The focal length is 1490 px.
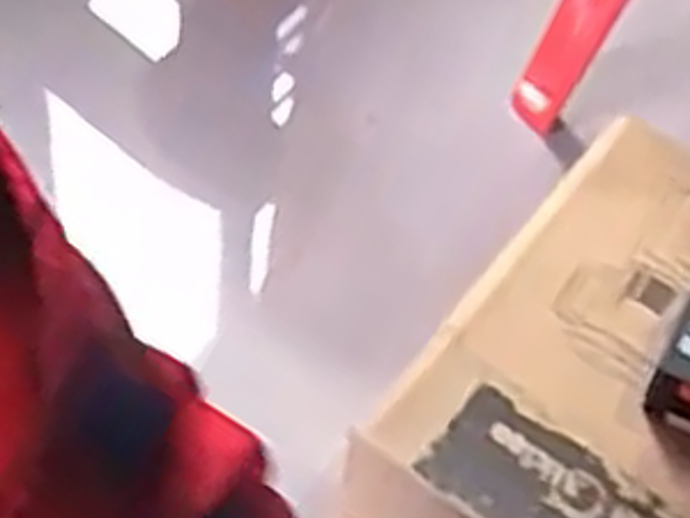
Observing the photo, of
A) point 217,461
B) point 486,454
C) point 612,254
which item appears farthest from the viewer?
point 612,254

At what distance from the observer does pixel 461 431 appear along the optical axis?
84.3 centimetres

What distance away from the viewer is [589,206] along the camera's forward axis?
970 mm

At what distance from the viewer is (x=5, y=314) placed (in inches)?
10.70

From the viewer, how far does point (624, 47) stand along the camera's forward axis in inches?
46.41

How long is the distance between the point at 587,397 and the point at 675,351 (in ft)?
0.210

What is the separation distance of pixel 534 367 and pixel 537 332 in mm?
24

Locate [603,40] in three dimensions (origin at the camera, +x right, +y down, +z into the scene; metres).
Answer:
(0.207, -0.174, 1.197)

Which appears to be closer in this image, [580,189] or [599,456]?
[599,456]

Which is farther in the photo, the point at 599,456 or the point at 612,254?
the point at 612,254

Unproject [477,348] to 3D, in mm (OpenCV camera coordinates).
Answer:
(79, 53, 887)

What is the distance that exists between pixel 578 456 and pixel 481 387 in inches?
2.67

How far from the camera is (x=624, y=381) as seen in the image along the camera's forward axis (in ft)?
2.875

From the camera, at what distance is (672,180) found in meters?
0.982

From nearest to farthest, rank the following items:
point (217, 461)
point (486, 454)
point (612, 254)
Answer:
1. point (217, 461)
2. point (486, 454)
3. point (612, 254)

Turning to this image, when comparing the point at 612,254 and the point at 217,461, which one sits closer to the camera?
the point at 217,461

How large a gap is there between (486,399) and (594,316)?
94 millimetres

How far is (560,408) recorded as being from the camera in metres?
0.860

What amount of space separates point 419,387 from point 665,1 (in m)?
0.375

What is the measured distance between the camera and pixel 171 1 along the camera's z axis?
1824 mm

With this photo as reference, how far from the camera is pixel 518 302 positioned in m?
0.904

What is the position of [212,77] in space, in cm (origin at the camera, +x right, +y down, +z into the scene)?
(-16.7, -22.9, 188.4)

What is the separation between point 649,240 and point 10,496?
708mm
